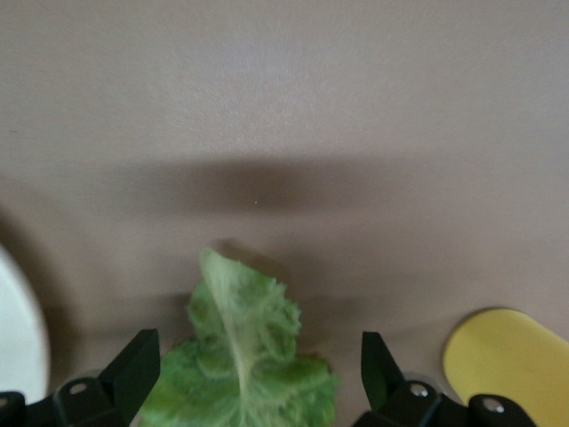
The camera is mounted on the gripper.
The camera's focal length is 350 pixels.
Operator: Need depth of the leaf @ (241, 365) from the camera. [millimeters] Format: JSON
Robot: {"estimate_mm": 183}
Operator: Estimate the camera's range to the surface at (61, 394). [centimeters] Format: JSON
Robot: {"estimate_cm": 10.2}
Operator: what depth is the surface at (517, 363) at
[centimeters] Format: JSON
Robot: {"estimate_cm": 16.8}
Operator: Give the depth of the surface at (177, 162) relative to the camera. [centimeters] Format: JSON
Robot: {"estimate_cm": 18.0}
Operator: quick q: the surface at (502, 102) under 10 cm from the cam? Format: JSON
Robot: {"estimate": false}
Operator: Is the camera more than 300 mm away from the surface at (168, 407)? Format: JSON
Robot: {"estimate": false}
